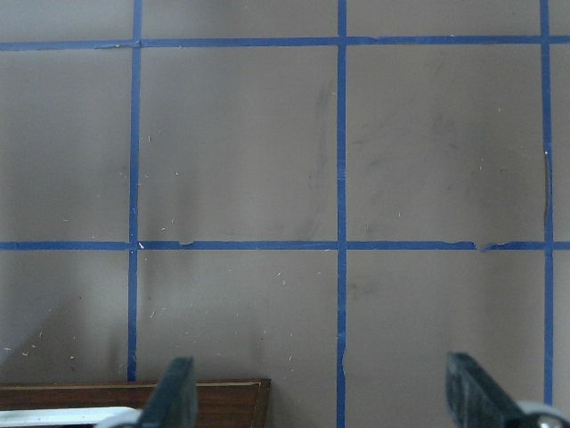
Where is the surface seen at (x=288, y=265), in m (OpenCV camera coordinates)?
(0.002, 0.058, 0.479)

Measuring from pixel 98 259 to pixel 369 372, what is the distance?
34.0 centimetres

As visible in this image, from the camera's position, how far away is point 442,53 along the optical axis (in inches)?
18.83

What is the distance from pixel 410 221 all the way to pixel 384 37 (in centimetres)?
21.5

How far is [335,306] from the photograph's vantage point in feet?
1.567

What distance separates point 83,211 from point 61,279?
3.26 inches

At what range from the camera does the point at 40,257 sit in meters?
0.482

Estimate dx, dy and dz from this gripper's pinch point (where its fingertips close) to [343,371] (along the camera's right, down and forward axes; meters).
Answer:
(0.054, 0.122, 0.316)

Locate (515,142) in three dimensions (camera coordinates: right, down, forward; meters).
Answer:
(0.264, -0.085, 0.476)

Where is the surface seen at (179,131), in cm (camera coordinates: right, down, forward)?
(-12.4, -9.8, 48.3)

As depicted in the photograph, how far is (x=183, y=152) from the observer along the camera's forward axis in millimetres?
483

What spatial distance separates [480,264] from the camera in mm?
476

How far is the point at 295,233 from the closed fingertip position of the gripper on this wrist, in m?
0.321

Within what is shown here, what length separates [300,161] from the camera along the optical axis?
0.480 meters

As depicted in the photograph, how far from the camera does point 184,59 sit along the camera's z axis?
48.4 cm

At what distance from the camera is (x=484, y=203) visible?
47.6cm

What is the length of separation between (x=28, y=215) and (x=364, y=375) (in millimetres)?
433

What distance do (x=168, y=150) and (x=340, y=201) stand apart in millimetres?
209

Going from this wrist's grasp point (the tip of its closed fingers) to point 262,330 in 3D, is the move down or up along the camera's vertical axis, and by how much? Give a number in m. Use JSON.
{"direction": "down", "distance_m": 0.075}

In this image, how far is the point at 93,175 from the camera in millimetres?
483

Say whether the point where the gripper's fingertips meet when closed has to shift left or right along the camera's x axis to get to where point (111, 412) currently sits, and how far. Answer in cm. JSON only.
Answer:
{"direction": "left", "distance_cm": 16.4}

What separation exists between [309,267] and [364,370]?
13.5 centimetres
